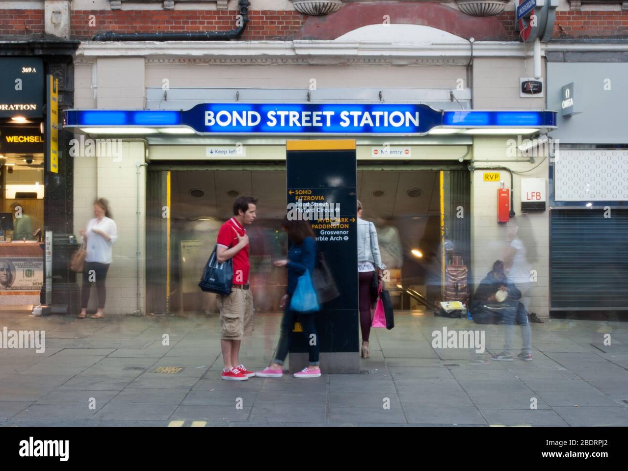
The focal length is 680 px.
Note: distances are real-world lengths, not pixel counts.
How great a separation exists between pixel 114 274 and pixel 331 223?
5527 millimetres

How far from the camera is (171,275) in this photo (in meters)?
11.8

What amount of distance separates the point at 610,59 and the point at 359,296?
21.4 feet

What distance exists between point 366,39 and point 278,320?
4921 millimetres

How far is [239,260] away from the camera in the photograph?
276 inches

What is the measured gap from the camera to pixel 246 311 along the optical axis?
7179 millimetres

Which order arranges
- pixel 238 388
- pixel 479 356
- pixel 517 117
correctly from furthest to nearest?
pixel 517 117
pixel 479 356
pixel 238 388

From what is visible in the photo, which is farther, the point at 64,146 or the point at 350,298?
the point at 64,146

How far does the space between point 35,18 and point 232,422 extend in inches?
348

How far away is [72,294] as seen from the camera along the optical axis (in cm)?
1146

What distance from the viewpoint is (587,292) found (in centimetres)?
1151

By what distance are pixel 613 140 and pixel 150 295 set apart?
8198 millimetres

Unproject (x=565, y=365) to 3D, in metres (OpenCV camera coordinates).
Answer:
(2.98, 1.54, 8.10)

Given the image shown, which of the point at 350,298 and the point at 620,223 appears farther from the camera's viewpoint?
the point at 620,223

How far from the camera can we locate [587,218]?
37.8 ft

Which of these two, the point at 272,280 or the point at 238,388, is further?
the point at 272,280

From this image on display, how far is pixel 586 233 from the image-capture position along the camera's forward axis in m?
11.5

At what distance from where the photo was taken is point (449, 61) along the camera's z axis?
1156 cm

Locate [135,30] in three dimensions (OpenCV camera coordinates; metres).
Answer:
(-3.02, -3.47, 11.57)

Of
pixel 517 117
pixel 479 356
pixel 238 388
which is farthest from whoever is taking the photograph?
pixel 517 117

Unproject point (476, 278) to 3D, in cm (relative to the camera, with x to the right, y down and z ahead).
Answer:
(277, 73, 1166)

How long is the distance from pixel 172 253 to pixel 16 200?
3.13m

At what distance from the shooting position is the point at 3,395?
6.58 meters
